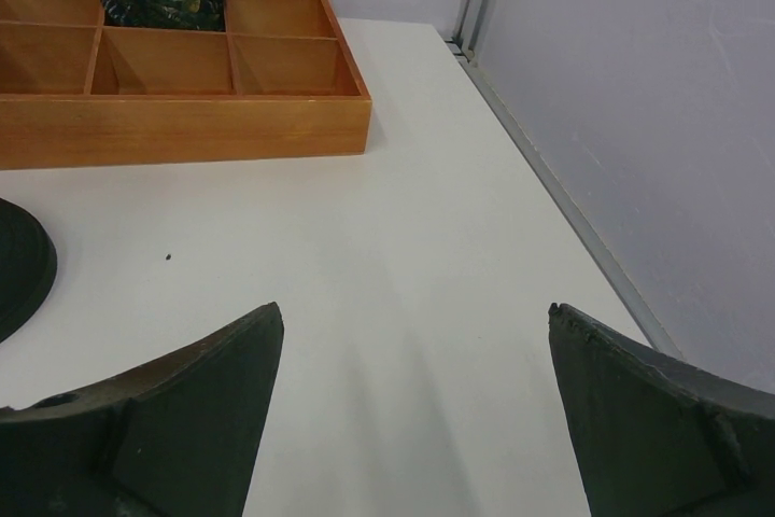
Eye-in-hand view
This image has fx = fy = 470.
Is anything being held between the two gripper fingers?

No

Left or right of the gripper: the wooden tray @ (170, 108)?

left

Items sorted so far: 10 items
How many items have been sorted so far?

10 items

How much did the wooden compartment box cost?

Can't tell from the photo

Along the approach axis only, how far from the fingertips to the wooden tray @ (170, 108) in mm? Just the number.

172

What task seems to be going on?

Unclear; the gripper is open over a table

